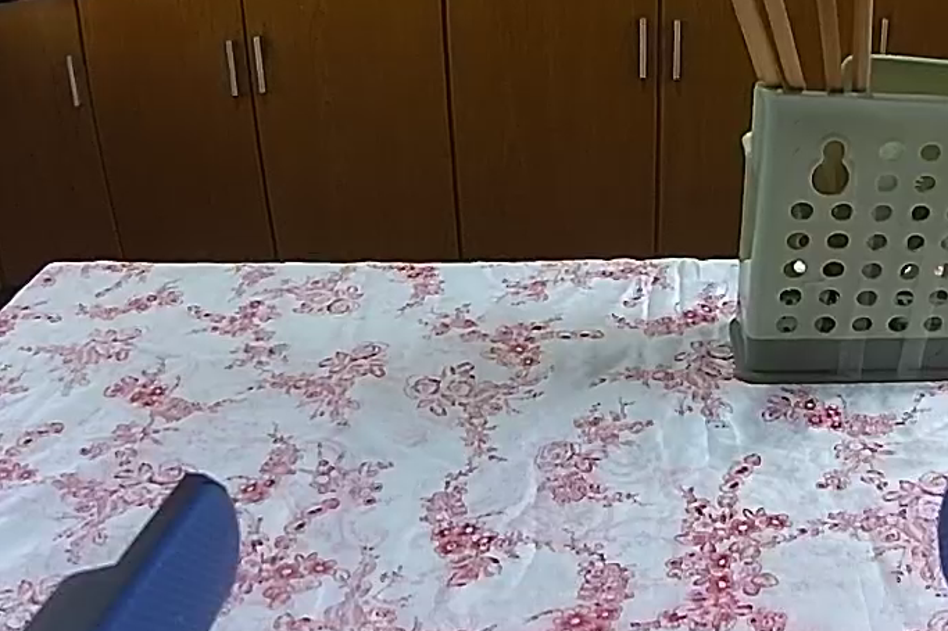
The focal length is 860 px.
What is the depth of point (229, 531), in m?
0.110
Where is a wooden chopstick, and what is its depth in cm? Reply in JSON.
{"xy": [747, 3], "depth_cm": 28.5}
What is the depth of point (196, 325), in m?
0.408
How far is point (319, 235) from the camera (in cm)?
150.8
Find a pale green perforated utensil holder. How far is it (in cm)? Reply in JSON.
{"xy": [886, 203], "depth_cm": 32.8}
